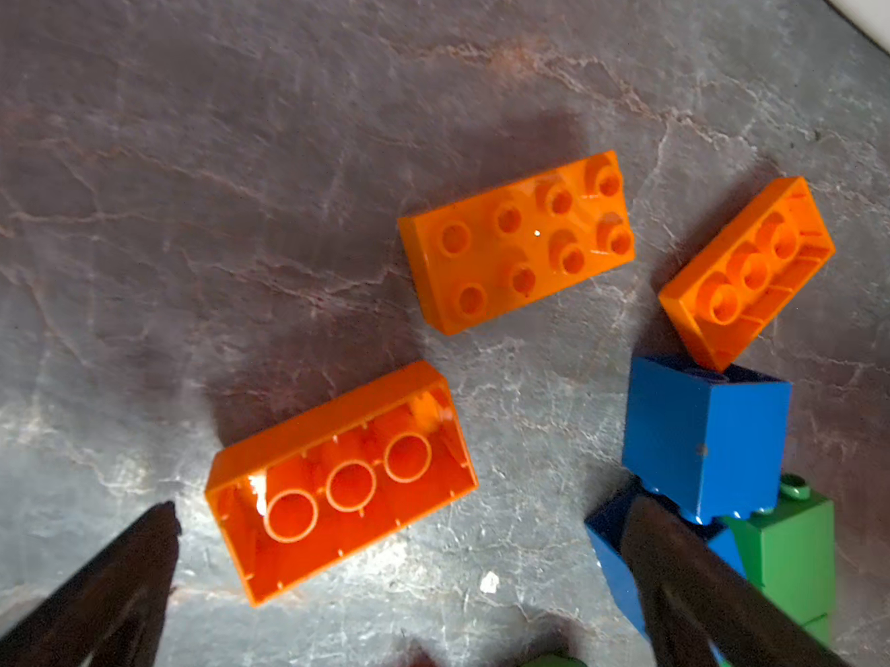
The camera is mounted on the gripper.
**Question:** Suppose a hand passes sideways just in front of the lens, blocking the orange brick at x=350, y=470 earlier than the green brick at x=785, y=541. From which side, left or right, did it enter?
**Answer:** left

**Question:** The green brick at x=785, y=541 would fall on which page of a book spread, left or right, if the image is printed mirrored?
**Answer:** left

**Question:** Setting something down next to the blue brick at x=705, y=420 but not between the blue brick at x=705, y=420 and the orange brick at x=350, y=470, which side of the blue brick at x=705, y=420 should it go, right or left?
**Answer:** right

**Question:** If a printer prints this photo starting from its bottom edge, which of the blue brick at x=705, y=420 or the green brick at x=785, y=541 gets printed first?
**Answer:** the green brick

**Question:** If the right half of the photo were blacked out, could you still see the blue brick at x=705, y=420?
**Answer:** no

